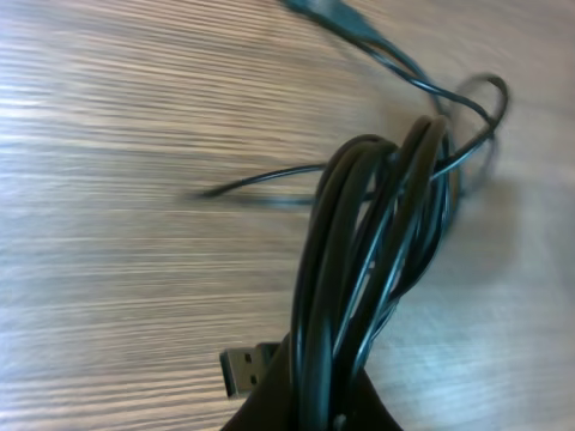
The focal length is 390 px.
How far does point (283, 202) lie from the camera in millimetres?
226

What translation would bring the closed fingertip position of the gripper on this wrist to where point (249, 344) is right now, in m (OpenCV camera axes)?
(-0.029, 0.044, 0.142)

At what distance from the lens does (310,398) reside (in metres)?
0.061

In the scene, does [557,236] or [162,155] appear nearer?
[162,155]

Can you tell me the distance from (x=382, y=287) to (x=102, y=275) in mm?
177

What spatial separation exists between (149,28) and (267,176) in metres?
0.092

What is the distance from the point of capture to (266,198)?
0.222 m

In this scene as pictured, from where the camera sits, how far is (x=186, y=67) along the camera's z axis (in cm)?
19.7

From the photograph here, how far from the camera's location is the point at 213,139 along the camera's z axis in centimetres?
20.8

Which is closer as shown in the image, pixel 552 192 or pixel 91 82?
pixel 91 82

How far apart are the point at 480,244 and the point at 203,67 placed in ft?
0.723

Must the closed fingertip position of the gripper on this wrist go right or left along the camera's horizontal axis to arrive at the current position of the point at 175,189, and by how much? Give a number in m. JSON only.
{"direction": "left", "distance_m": 0.065}

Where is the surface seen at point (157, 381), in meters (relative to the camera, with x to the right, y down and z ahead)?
(-0.073, 0.094, 0.226)

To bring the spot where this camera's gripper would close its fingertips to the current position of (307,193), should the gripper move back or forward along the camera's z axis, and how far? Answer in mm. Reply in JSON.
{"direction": "forward", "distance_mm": 134}

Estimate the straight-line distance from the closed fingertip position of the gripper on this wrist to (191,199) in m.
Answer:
0.136

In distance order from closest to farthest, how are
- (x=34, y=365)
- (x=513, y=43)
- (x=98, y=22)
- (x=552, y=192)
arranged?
(x=98, y=22), (x=34, y=365), (x=513, y=43), (x=552, y=192)

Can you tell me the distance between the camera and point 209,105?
204 millimetres

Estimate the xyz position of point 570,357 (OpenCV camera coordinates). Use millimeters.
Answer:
(258, 129, 330)

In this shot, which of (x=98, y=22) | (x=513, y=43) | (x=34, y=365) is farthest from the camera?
(x=513, y=43)

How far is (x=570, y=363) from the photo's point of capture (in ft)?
1.086

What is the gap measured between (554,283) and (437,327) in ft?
0.385

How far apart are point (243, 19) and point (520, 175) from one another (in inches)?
8.57

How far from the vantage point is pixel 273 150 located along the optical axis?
218 millimetres

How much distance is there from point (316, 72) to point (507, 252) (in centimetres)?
19.7

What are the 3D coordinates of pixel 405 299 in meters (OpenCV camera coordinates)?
(0.082, 0.059, 0.264)

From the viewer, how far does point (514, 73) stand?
0.252 metres

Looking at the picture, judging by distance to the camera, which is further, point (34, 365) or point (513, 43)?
point (513, 43)
